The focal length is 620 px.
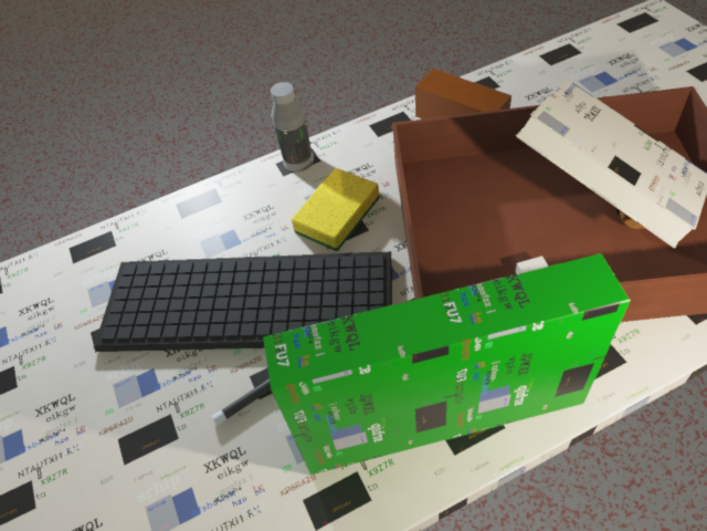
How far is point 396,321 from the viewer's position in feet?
1.661

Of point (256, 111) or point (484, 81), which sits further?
point (256, 111)

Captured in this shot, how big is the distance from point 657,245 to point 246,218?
0.532 meters

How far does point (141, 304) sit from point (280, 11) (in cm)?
201.9

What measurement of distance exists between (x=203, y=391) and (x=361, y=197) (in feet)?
1.044

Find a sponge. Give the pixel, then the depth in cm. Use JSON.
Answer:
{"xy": [336, 209], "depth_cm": 81.6}

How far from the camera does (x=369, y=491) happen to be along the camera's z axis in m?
0.619

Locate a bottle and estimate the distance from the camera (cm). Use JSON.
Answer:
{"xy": [291, 128], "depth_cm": 84.3}

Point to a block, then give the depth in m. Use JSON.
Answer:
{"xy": [455, 96], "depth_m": 0.886}

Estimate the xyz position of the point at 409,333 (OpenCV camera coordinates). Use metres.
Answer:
(0.045, 0.055, 0.498)

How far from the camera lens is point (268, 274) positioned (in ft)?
2.544

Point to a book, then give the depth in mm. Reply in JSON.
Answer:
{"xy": [618, 162], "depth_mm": 672}

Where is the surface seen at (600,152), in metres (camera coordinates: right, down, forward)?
(0.268, -0.123, 0.672)

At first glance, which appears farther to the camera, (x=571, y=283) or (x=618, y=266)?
(x=618, y=266)

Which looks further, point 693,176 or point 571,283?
point 693,176

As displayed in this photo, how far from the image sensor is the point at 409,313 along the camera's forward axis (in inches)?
20.06

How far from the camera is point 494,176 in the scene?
33.72 inches

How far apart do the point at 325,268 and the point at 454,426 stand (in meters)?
0.261

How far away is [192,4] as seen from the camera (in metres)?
2.584

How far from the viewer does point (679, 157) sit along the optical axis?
738 mm

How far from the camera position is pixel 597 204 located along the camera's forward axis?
2.650 feet
